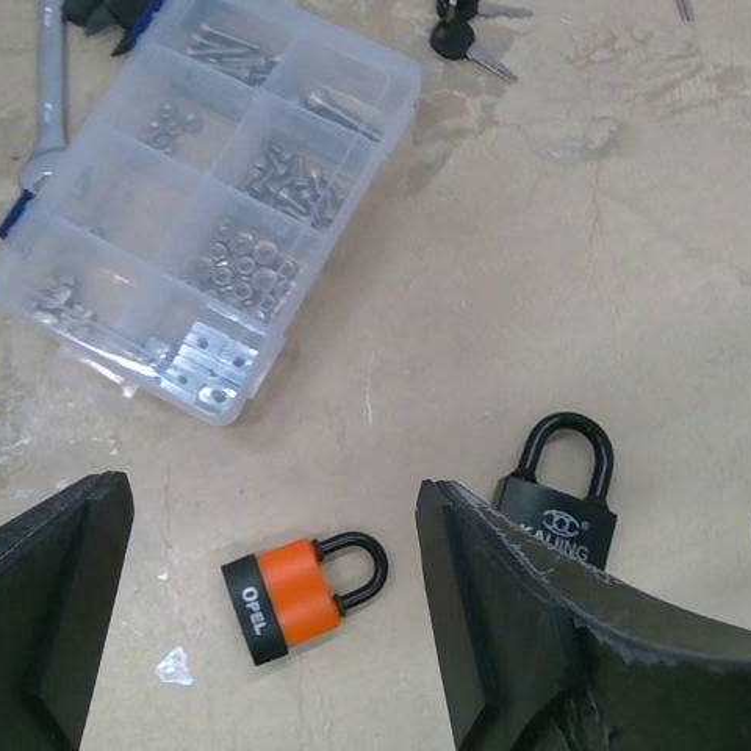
With the gripper as reference, the black padlock near column 571, row 523 sits to the right.
The approach-axis offset between the TCP and the orange padlock near column 290, row 609 is 0.039 m.
The forward offset of the key near column 456, row 46 from the gripper's fingertips along the gripper's axis is 0.303 m.
The fingertips would draw level with the black padlock near column 571, row 523 after a forward move of 0.067 m.
